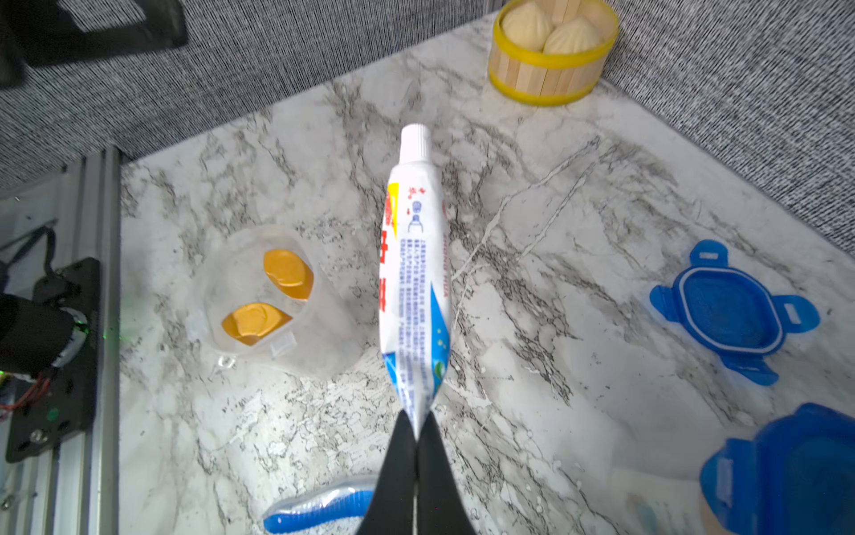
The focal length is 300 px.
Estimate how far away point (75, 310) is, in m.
0.322
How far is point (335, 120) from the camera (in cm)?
46.3
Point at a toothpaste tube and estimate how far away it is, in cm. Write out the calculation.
Location: (414, 249)
Edge pixels: (415, 124), (415, 435)
Span in pixels = 435 − 124 = 311 px
Actual span ≈ 10.5 cm
Depth = focal length × actual span ÷ span in pixels = 300 × 10.5 ÷ 311 = 10.1 cm
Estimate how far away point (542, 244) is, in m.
0.334
